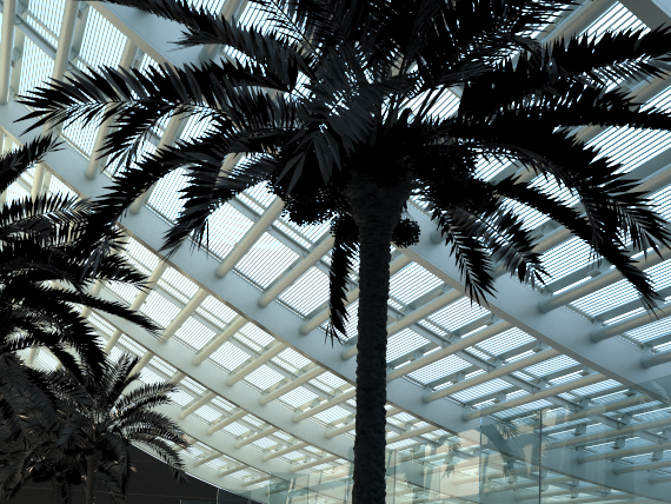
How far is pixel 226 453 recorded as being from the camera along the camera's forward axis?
31.3 m

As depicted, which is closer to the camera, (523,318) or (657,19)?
(657,19)

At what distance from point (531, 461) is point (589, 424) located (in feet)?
2.24

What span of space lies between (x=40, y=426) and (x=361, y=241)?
16986 mm

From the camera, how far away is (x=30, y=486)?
116 ft

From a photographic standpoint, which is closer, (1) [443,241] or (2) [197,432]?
(1) [443,241]

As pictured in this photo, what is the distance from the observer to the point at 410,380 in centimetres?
2079

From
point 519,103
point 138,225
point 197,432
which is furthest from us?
point 197,432

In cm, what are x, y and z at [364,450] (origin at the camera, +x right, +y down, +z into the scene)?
(21, 147, 761)

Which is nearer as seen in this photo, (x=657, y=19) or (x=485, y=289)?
(x=657, y=19)

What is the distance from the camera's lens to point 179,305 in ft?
74.8

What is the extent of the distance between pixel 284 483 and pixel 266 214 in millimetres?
5398

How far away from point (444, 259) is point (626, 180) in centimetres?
618

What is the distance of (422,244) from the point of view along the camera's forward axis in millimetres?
14653

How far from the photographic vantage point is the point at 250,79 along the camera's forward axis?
863 cm

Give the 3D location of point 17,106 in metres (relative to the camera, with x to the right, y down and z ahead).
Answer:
(-5.65, -2.48, 19.60)

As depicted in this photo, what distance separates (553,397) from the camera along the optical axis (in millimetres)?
18340

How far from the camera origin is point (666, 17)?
907 cm

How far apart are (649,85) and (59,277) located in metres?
7.05

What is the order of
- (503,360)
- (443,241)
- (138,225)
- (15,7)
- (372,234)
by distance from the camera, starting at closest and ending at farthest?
1. (372,234)
2. (443,241)
3. (15,7)
4. (503,360)
5. (138,225)

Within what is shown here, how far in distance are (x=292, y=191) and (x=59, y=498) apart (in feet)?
89.4

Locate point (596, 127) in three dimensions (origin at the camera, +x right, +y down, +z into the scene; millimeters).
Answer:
(2722, -1266, 11085)

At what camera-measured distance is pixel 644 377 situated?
15334 millimetres
